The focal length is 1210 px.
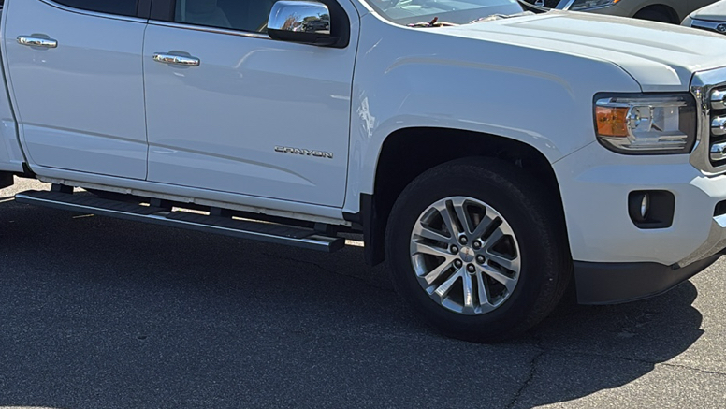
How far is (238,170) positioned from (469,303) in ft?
4.52

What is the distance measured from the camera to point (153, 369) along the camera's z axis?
207 inches

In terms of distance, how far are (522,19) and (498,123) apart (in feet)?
3.67

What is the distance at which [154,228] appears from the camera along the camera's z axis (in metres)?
7.76

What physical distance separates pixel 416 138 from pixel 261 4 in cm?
108

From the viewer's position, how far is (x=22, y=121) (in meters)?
6.69

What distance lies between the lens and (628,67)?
16.8 feet

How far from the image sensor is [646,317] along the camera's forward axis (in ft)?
19.6

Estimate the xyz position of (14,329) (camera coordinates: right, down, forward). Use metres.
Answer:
(-1.67, 0.60, 5.79)

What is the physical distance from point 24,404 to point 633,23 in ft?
11.6

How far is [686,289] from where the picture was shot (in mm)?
6408

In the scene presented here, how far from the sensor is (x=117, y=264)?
6.94 meters

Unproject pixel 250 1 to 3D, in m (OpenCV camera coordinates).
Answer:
(-0.57, -1.02, 6.03)

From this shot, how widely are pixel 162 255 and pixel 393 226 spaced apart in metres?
2.05

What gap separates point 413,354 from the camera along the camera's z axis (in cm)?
542

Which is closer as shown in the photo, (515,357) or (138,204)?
(515,357)

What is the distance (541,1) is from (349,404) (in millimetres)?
10630

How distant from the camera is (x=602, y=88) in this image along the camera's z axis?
507 cm

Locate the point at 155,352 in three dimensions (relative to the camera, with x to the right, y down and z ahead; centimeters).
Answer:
(-93, 66, 547)

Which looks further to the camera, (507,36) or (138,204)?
(138,204)
